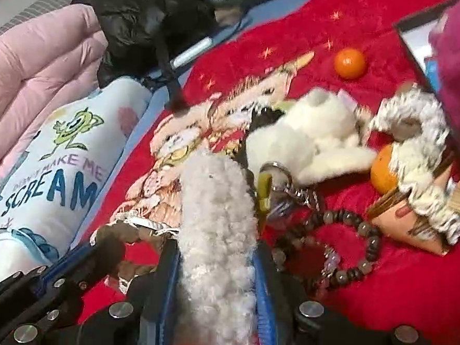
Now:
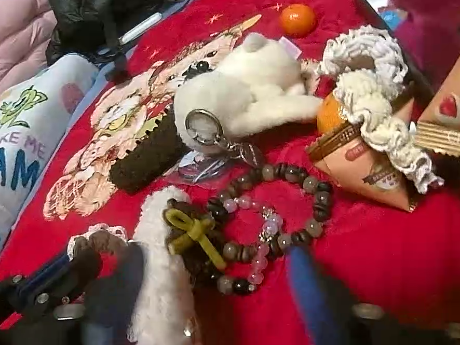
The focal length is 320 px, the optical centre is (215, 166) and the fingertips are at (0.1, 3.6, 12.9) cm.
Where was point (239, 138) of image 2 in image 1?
[305, 186]
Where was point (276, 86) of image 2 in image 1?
[336, 139]
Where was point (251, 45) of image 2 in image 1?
[313, 100]
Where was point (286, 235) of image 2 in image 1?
[343, 271]
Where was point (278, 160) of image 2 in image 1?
[336, 205]
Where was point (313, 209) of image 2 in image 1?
[365, 251]
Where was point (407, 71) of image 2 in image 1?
[448, 133]
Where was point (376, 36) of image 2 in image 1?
[424, 101]
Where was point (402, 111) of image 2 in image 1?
[442, 176]
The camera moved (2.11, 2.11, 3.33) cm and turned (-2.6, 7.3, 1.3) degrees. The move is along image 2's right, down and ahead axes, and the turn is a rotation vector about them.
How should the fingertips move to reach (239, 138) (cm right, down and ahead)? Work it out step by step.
Match in image 1: (305, 186)
Lens distortion: small
With the camera's turn undone = (305, 186) rotated by (2.6, -7.3, -1.3) degrees = (262, 170)
Parallax in y = 170 - 138 = 32 px
Pixels from centre = 170 - 166 = 4 px
Depth = (focal length * move down - pixels from centre * move ahead) / parallax = (320 * 2.11 - 4 * 3.33) / 32 = (675.2 - 13.32) / 32 = 661.88 / 32 = 20.7 cm
Right of the camera = (x - centre x) * depth / focal length = (239 - 215) * 20.7 / 320 = 1.6 cm
Down from the camera = (y - centre y) * depth / focal length = (138 - 166) * 20.7 / 320 = -1.8 cm
Offset = (right, down, depth) - fingertips = (1.6, -1.8, 20.7) - (0.1, 3.6, 12.9) = (1.5, -5.4, 7.8) cm
Between the fingers? no
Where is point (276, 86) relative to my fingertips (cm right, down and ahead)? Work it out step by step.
Match in image 1: (336, 139)
Lens distortion: small
With the camera's turn undone = (336, 139) rotated by (2.6, -7.3, -1.3) degrees = (291, 123)
Parallax in y = 123 - 86 = 37 px
Pixels from centre = 123 - 166 = -43 px
Depth = (focal length * move down - pixels from centre * move ahead) / parallax = (320 * 2.11 - (-43) * 3.33) / 37 = (675.2 - (-143.19)) / 37 = 818.39 / 37 = 22.1 cm
Right of the camera ≈ 4.4 cm
Down from the camera ≈ -5.7 cm
Offset = (right, down, depth) - fingertips = (4.4, -5.7, 22.1) - (0.1, 3.6, 12.9) = (4.3, -9.3, 9.2) cm
Between the fingers? no
